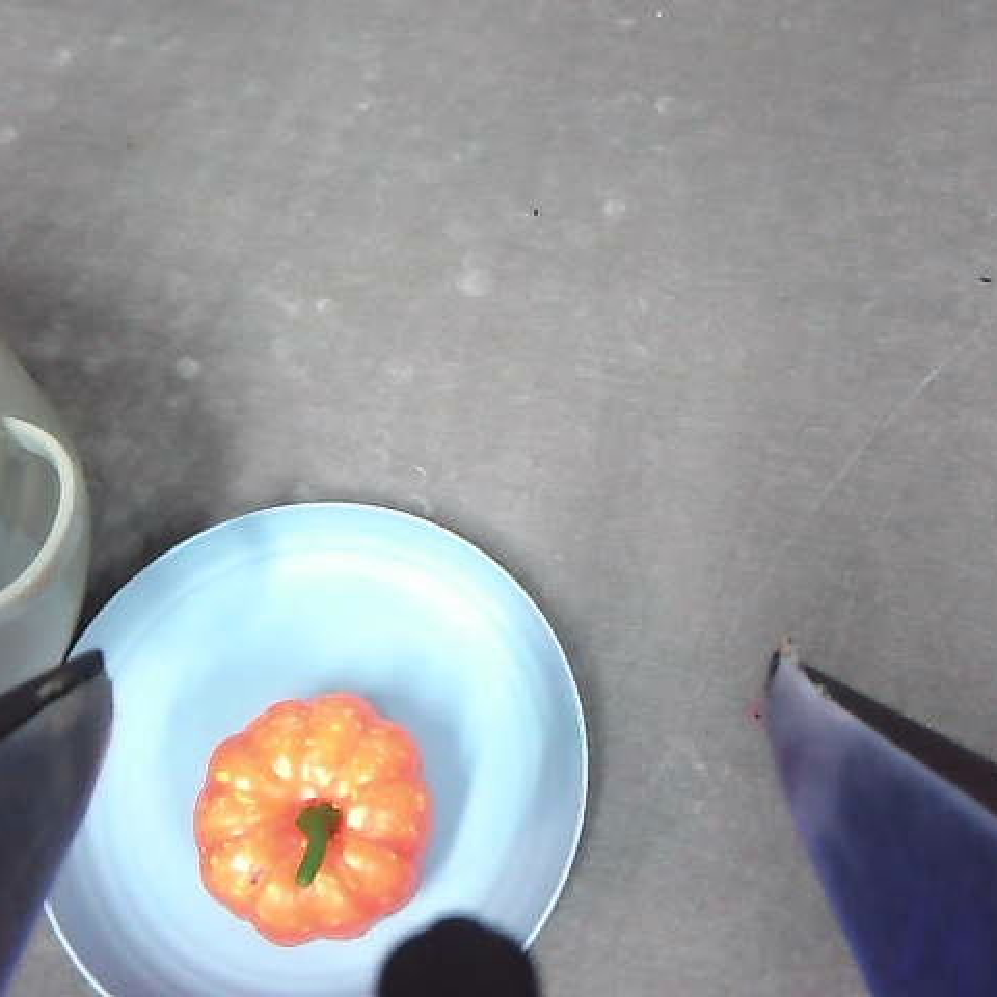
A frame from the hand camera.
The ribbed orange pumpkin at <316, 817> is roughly 7.5 centimeters across.
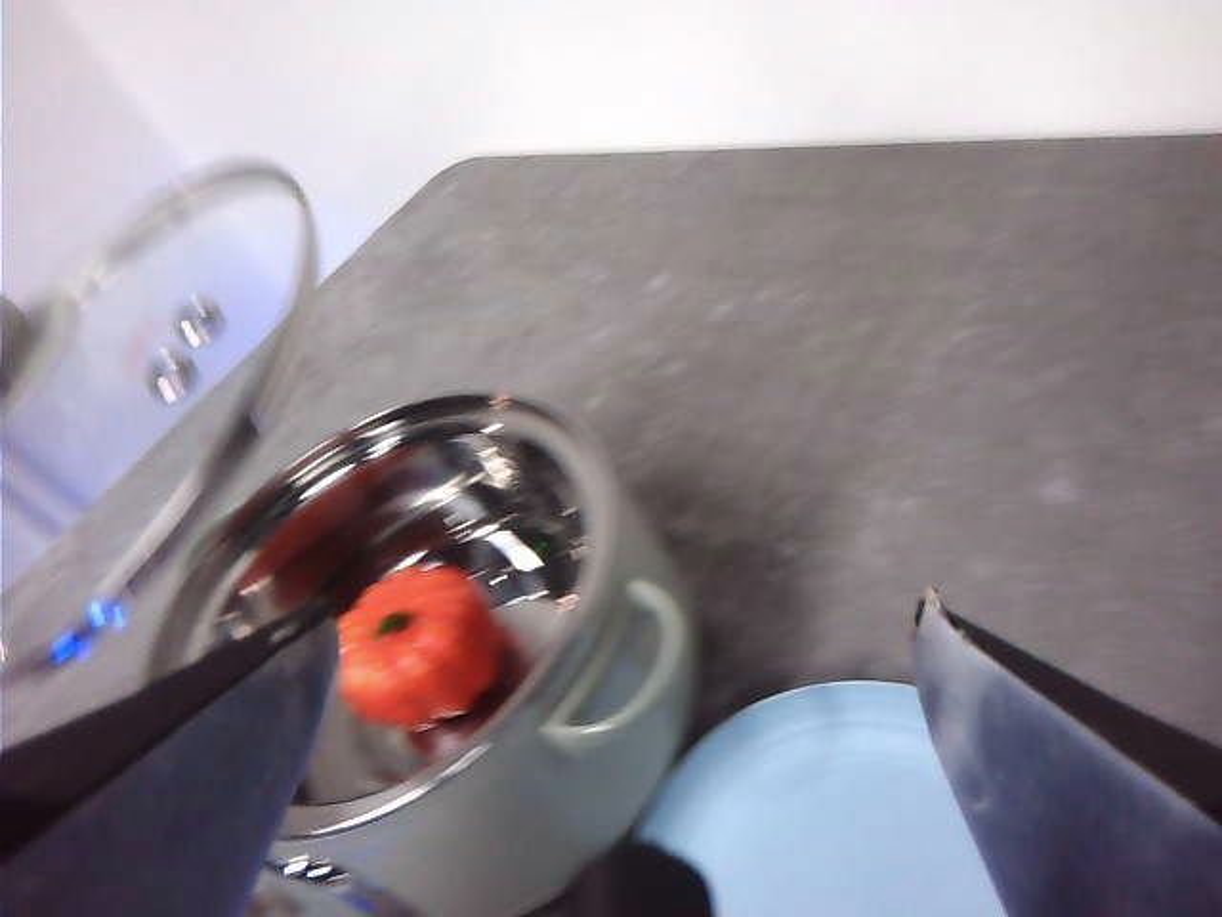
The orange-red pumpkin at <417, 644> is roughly 7.8 centimeters across.
